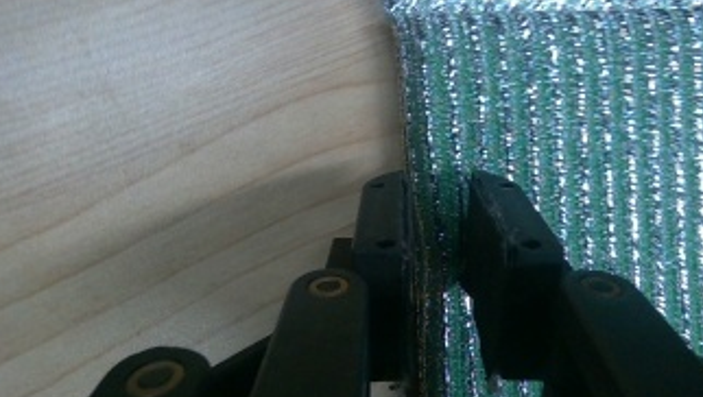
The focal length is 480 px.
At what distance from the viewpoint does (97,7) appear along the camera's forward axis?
0.113 m

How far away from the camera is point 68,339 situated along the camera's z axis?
0.366 feet

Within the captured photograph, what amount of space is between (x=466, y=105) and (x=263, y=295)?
2.57 inches

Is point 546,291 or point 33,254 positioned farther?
point 33,254

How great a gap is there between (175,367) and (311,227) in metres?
0.060

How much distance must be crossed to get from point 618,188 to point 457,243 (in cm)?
4.2

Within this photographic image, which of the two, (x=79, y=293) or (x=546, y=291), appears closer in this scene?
(x=546, y=291)

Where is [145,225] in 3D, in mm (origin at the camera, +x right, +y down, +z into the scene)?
(-47, 6, 114)

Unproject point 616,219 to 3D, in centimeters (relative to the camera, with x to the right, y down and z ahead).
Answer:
(6.2, 0.5, 10.6)

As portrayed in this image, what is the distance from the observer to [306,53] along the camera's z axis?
0.118 meters

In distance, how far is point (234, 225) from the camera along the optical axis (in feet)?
0.380

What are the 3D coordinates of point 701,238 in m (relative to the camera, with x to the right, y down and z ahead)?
(0.084, 0.010, 0.106)

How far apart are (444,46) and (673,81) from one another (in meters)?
0.058

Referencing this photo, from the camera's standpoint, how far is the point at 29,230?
111mm

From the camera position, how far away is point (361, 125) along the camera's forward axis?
119 mm

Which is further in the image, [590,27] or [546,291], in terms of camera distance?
[590,27]

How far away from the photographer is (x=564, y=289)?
6.9 centimetres

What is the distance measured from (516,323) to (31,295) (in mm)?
104

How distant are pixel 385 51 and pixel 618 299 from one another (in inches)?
3.07

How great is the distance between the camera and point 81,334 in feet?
0.367

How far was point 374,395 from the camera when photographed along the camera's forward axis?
0.102 m
